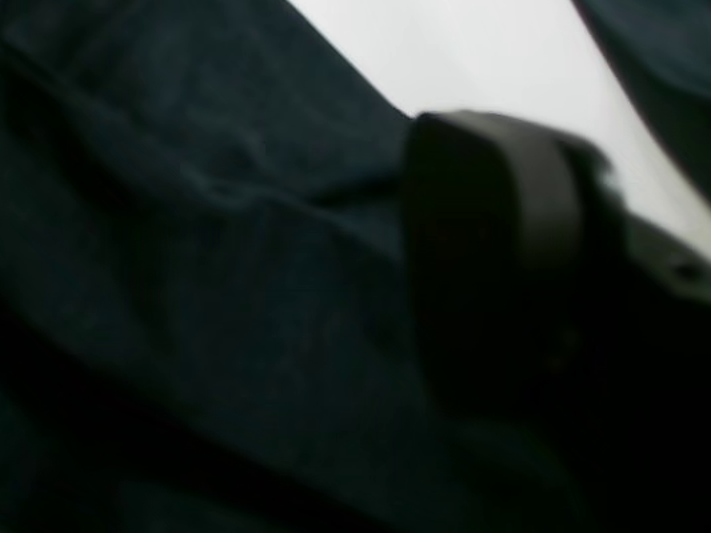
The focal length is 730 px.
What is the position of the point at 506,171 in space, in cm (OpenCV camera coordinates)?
(1.5, -1.0, 8.2)

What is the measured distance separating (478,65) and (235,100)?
92 millimetres

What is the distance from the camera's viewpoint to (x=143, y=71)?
17.5 cm

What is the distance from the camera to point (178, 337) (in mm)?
168

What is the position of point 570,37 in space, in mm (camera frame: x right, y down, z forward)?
(74, -82, 274)

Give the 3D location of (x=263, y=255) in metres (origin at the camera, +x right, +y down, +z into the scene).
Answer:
(-0.024, -0.003, 0.183)

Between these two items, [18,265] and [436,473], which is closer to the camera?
[18,265]

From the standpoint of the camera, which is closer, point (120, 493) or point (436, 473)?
point (120, 493)

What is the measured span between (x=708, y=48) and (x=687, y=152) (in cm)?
5.4

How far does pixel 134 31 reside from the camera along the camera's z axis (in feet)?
0.576

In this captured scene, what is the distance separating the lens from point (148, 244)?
0.550 feet

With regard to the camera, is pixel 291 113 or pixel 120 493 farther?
pixel 291 113

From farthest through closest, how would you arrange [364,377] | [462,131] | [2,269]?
[364,377], [2,269], [462,131]

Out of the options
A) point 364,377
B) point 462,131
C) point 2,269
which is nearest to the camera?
point 462,131

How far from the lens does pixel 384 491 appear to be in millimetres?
195

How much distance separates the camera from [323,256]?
192 mm

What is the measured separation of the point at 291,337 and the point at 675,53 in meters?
0.207

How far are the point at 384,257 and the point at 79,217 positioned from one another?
0.082 metres

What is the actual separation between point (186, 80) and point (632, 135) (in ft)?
0.565

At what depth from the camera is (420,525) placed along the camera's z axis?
200mm

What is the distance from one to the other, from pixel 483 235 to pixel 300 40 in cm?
13.7

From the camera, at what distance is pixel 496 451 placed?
8.54 inches

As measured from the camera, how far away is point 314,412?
0.611 feet
